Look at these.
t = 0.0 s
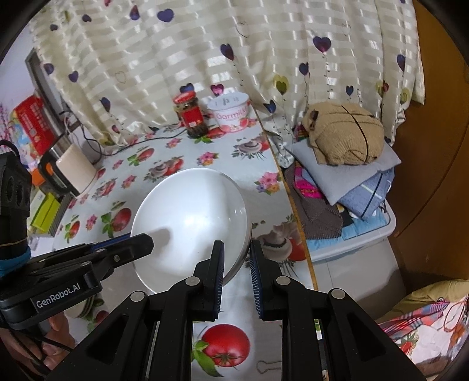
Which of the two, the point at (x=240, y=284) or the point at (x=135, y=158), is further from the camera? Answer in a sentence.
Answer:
Between the point at (x=240, y=284) and the point at (x=135, y=158), the object deeper in the scene is the point at (x=135, y=158).
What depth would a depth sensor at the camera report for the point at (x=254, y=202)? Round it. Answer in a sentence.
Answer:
The depth of the point at (x=254, y=202) is 13 inches.
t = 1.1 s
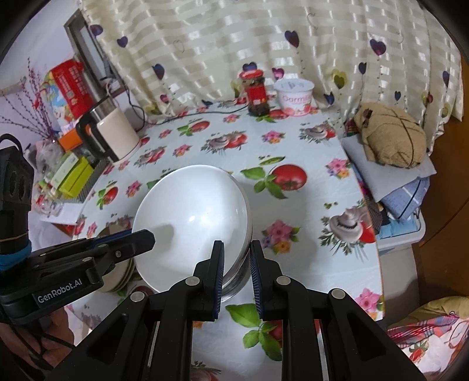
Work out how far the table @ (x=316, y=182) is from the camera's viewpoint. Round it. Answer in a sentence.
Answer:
The estimated depth of the table @ (x=316, y=182) from the camera is 12 inches.
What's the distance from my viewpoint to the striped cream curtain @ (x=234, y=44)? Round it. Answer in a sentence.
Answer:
Seen from the camera, the striped cream curtain @ (x=234, y=44) lies at a depth of 15 inches.
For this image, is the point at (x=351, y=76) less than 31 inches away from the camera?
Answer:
yes
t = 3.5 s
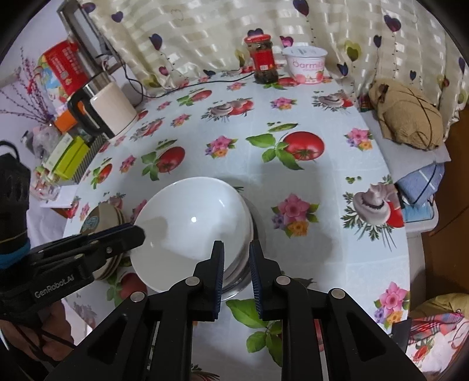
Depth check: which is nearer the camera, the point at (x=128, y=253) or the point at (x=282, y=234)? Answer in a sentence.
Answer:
Comparing the point at (x=128, y=253) with the point at (x=282, y=234), the nearer to the camera is the point at (x=282, y=234).
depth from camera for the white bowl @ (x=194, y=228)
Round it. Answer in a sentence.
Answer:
The white bowl @ (x=194, y=228) is at a depth of 7 inches.
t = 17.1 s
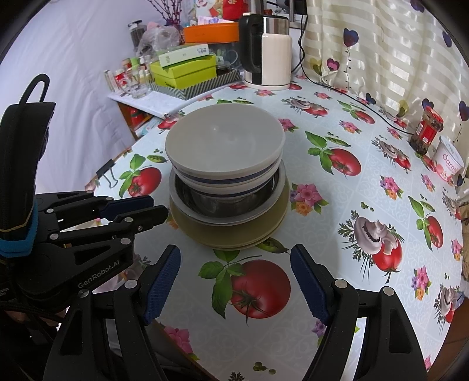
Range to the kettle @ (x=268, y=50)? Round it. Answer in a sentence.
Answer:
Relative to the camera, the kettle @ (x=268, y=50) sits at a depth of 14 inches.
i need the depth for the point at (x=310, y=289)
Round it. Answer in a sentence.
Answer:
From the lens, the point at (x=310, y=289) is about 3 inches away.
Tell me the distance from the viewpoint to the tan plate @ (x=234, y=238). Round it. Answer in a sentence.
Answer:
The picture puts the tan plate @ (x=234, y=238) at a depth of 7 inches.
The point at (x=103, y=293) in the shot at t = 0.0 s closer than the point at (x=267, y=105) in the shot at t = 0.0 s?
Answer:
yes
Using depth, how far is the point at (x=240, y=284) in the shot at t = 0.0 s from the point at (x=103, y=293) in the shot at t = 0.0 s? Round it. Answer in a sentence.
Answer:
The 3D distance between the point at (x=240, y=284) in the shot at t = 0.0 s and the point at (x=103, y=293) in the shot at t = 0.0 s comes to 11 inches.
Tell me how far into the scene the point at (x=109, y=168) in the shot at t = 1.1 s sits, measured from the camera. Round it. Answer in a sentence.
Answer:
The point at (x=109, y=168) in the shot at t = 1.1 s is at a depth of 22 inches.
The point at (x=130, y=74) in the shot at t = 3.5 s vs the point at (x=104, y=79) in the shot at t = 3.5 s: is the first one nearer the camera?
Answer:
no
